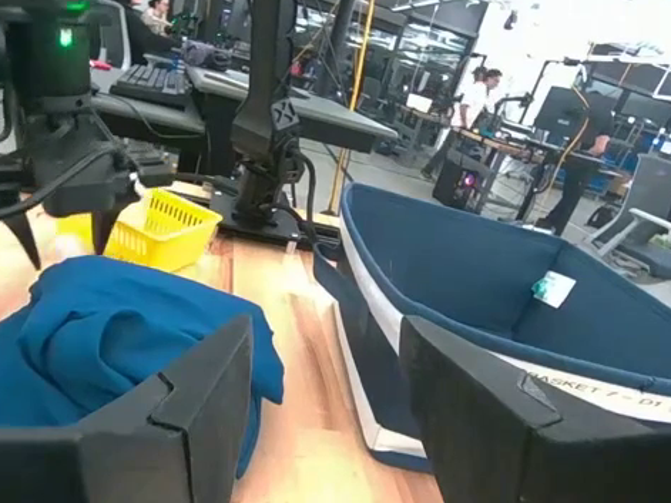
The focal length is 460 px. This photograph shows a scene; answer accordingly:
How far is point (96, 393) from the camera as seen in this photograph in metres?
0.22

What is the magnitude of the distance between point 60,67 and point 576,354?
518mm

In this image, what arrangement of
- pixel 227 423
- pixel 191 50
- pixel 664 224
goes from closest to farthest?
pixel 227 423, pixel 191 50, pixel 664 224

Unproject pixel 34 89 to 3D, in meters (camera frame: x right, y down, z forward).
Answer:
(-0.207, -0.112, 0.299)

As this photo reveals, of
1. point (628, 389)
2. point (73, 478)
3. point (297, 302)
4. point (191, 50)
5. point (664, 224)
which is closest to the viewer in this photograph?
point (73, 478)

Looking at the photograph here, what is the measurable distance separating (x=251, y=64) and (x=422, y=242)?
0.28m

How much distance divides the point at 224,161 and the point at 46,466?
0.95 m

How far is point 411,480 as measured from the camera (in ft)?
1.08

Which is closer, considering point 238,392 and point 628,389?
point 238,392

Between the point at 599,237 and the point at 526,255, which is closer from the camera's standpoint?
the point at 526,255

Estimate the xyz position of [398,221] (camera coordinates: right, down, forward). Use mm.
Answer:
(66, -32, 512)

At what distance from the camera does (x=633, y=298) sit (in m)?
0.45

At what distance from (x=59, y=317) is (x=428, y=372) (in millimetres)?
199

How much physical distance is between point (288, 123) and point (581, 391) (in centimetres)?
42.6

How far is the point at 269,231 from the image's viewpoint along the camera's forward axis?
0.61m

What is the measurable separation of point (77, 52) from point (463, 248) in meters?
0.42

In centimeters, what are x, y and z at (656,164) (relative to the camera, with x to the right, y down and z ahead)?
(213.1, -58.2, 328.9)

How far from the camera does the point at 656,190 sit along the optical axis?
3261mm

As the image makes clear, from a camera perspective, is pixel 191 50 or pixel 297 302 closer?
pixel 297 302

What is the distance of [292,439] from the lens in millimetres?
325

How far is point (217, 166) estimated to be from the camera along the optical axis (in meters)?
0.94

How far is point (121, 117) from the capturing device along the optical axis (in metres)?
0.84

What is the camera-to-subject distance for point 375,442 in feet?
1.06
